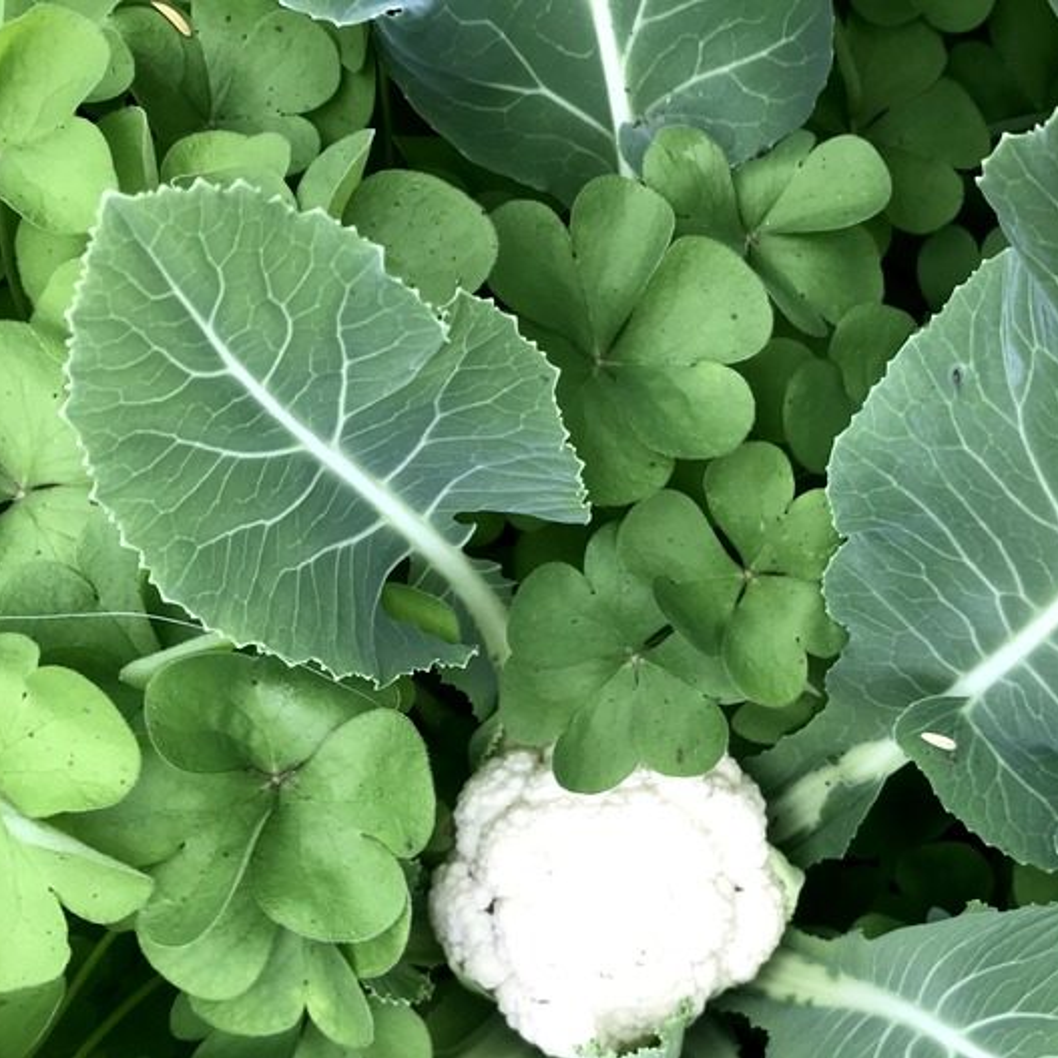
**Okay, and how long is the cauliflower seen at x=609, y=900?**
about 0.065 m

**Across, is the clover leaf seen at x=272, y=840 bigger than 0.024 m?**
yes

**What is the true 3D distance from the cauliflower seen at x=609, y=900 to the clover leaf seen at x=272, y=840?**
about 0.070 m

**Determine the physical width of the large green leaf seen at x=302, y=426.**
about 0.059 m

